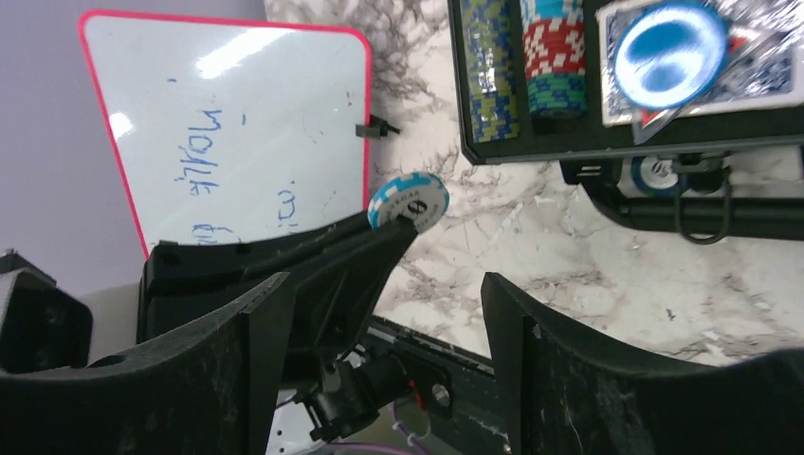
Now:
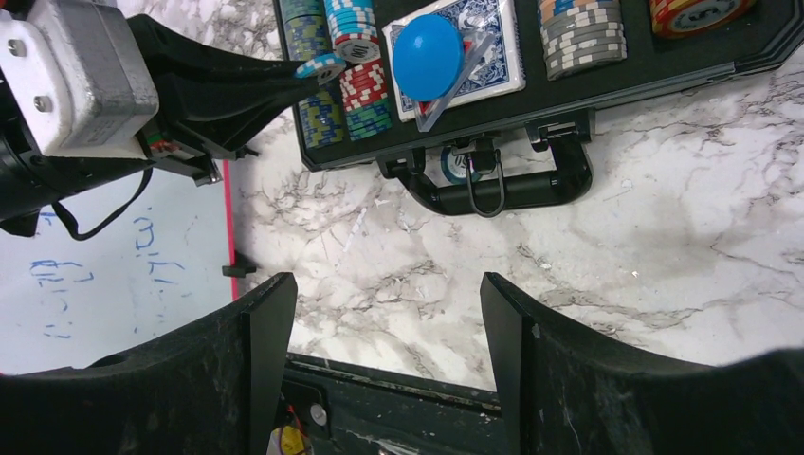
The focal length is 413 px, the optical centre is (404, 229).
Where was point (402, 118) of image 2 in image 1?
[607, 122]
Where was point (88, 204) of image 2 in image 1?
[240, 176]
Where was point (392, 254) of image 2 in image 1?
[548, 257]
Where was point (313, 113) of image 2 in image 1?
[488, 105]
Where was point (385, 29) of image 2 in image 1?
[600, 14]
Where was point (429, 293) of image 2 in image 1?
[590, 305]
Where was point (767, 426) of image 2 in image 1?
on the gripper
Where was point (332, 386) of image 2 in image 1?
[457, 371]
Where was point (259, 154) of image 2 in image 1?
[400, 131]
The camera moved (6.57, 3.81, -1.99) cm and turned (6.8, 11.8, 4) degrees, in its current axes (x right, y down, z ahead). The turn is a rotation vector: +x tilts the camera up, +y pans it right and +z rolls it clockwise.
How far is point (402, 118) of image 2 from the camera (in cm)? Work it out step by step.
Same point in image 1: (607, 122)
Lens distortion: small
With the camera's turn undone = (607, 122) rotated by (-6.8, -11.8, -4) degrees = (501, 169)
Parallax in x = 501 - 402 = 99 px
Pixels from centre = 501 - 404 = 97 px
Depth = (focal length · move right - pixels from centre · move ahead) / parallax = (413 · 6.57 - 97 · (-1.99)) / 99 = (2713.41 - (-193.03)) / 99 = 2906.44 / 99 = 29.4 cm
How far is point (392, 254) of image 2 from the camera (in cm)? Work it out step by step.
Same point in image 1: (548, 257)
Lens distortion: small
With the camera's turn undone = (548, 257) rotated by (-6.8, -11.8, -4) degrees = (462, 297)
Parallax in x = 462 - 392 = 70 px
Pixels from centre = 462 - 404 = 58 px
Depth = (focal length · move right - pixels from centre · move ahead) / parallax = (413 · 6.57 - 58 · (-1.99)) / 70 = (2713.41 - (-115.42)) / 70 = 2828.83 / 70 = 40.4 cm
